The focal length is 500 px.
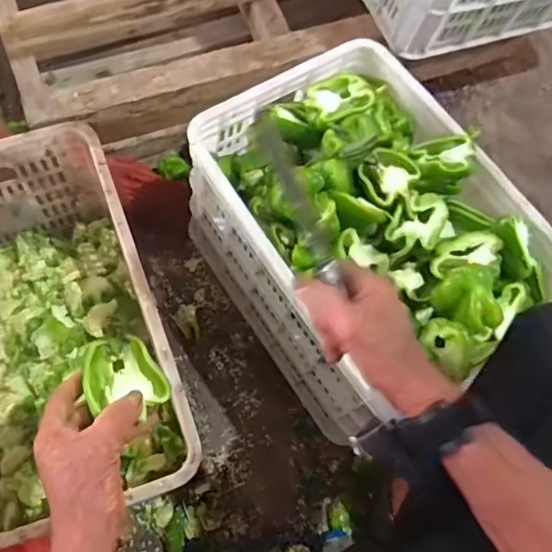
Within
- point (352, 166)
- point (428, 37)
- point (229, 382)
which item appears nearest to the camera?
point (352, 166)

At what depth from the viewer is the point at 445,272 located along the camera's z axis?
71.4cm

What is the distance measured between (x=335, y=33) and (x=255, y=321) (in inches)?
22.72

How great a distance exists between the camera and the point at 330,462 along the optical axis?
2.696 ft

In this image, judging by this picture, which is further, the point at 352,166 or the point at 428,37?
the point at 428,37

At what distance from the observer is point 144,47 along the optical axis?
1092 millimetres

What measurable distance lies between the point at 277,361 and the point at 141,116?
52.7cm

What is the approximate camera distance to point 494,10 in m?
1.006

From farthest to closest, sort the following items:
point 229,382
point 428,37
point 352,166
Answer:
point 428,37, point 229,382, point 352,166

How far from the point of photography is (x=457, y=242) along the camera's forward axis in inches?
28.60

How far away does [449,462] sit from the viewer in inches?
16.19

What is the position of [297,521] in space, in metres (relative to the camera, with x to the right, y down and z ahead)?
(0.030, 0.402, 0.784)

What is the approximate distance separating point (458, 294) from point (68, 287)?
55.1cm

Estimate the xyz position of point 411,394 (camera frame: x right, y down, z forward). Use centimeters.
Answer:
(10.3, 9.9, 41.4)

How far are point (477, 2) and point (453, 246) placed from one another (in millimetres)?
469

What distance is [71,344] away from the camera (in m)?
0.704

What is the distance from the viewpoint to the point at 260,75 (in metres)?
0.985

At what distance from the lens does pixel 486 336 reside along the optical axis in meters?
0.681

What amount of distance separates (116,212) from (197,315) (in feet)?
0.969

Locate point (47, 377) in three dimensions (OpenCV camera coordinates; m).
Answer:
(-0.324, 0.146, 0.651)

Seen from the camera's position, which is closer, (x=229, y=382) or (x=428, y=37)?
(x=229, y=382)

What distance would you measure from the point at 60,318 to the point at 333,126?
0.484 metres
